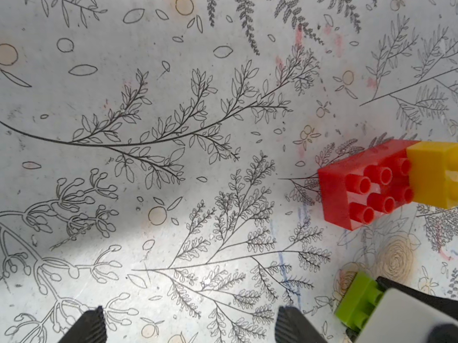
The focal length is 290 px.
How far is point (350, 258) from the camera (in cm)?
18.8
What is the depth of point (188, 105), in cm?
14.2
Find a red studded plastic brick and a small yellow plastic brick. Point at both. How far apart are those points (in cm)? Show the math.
Red studded plastic brick: at (363, 185), depth ≈ 15.7 cm
Small yellow plastic brick: at (441, 163), depth ≈ 15.4 cm
Gap across the image ≈ 4.1 cm
Depth gap = 15.7 - 15.4 = 0.3 cm
Distance = sqrt(gap across the image^2 + depth gap^2) = sqrt(4.1^2 + 0.3^2) = 4.1 cm
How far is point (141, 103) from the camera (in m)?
0.134
